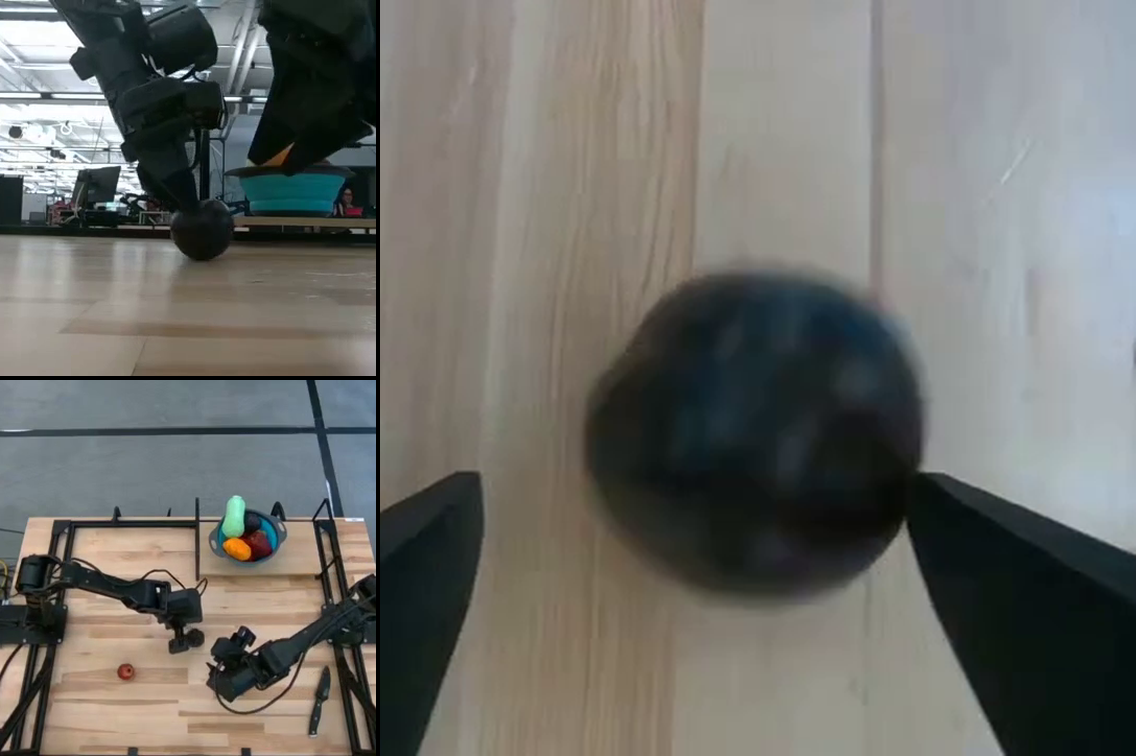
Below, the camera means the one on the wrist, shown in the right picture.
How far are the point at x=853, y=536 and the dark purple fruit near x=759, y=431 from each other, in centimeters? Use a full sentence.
Taking depth into account, the point at x=853, y=536 and the dark purple fruit near x=759, y=431 are 2.3 cm apart.
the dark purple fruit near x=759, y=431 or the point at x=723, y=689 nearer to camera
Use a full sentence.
The dark purple fruit near x=759, y=431 and the point at x=723, y=689 differ in depth, and the closer of them is the dark purple fruit near x=759, y=431.
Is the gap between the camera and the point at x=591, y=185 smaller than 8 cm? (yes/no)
no
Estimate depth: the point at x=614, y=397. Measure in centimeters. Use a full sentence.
Looking through the camera, the point at x=614, y=397 is about 11.2 cm away.
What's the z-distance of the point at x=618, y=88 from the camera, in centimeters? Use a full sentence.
In this image, the depth of the point at x=618, y=88 is roughly 15.2 cm.
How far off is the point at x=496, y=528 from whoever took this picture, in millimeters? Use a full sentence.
The point at x=496, y=528 has a depth from the camera of 131 mm.
